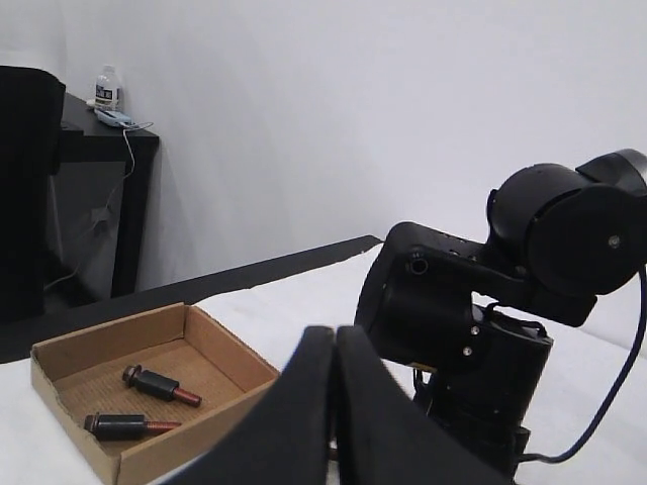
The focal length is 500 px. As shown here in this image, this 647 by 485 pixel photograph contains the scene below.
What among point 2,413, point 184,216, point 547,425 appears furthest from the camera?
point 184,216

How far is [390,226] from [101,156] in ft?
2.711

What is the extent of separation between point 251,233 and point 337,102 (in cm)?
40.8

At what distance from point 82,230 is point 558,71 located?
1.549 metres

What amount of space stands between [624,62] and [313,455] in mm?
763

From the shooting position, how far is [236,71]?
116.8cm

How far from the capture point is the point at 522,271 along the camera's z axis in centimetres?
27.6

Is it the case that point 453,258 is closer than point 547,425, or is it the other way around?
point 453,258

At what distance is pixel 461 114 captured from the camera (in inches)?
32.77

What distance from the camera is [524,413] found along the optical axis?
0.283 m

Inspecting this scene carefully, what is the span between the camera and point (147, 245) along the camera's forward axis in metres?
1.564

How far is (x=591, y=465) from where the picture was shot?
492 mm

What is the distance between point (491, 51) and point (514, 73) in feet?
0.171

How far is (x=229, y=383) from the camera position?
1.619ft

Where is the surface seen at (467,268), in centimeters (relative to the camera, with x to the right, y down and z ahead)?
(7.7, 2.6, 26.9)

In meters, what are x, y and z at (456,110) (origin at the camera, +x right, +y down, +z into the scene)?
(0.220, -0.184, 0.838)

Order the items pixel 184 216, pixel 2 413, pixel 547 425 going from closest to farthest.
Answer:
pixel 2 413
pixel 547 425
pixel 184 216

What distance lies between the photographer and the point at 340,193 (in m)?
1.026

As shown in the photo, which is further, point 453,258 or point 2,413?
point 2,413

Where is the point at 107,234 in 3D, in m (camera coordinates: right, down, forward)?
(-0.693, 0.045, 1.607)

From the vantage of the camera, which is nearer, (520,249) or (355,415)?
(355,415)

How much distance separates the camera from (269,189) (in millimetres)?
1159

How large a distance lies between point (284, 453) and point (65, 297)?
2.005 metres
